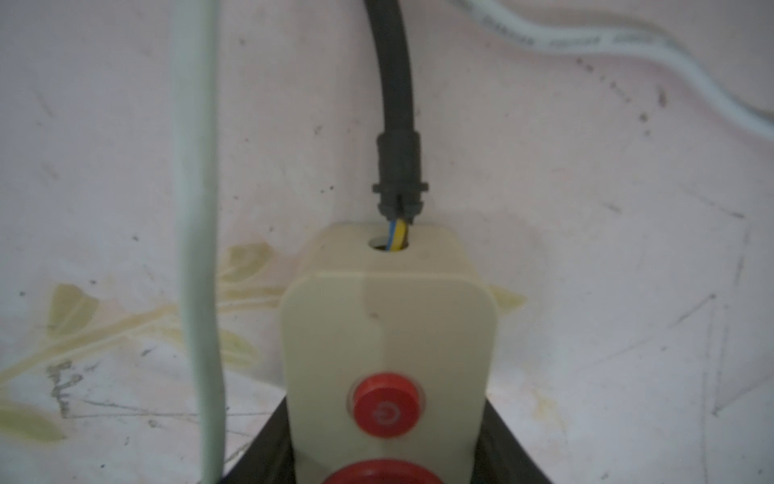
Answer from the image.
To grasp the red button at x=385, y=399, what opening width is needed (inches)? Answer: around 0.7in
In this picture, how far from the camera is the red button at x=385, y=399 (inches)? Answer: around 2.6in
